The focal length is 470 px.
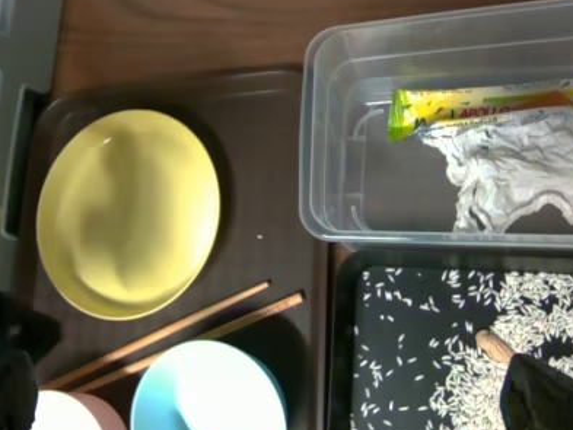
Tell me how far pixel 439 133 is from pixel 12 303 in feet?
1.015

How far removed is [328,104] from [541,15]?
129mm

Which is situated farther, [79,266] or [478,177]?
[79,266]

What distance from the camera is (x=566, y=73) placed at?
13.01 inches

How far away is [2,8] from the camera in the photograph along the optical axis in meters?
0.431

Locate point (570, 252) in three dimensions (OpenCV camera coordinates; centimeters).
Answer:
(18.8, 2.5, 32.1)

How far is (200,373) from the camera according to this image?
1.230 ft

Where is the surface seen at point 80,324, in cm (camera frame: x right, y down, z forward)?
(-18.8, 10.0, 42.0)

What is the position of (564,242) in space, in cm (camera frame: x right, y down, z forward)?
(16.3, 1.6, 28.4)

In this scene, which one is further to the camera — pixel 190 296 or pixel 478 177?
pixel 190 296

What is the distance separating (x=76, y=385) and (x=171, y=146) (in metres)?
0.230

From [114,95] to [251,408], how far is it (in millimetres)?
313

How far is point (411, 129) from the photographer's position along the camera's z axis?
349mm

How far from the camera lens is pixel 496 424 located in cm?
32.1

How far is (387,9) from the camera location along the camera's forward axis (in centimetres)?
39.6

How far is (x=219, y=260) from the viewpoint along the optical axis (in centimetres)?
39.4

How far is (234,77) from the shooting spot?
0.417 metres

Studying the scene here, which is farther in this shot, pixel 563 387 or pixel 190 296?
pixel 190 296

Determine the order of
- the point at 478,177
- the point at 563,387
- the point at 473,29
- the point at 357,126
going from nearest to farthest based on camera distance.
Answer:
the point at 563,387
the point at 473,29
the point at 478,177
the point at 357,126

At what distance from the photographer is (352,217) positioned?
363 mm

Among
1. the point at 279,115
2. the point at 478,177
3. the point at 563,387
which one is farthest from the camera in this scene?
the point at 279,115

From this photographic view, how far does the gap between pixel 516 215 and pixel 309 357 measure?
0.179m

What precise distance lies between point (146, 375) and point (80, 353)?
0.356 ft
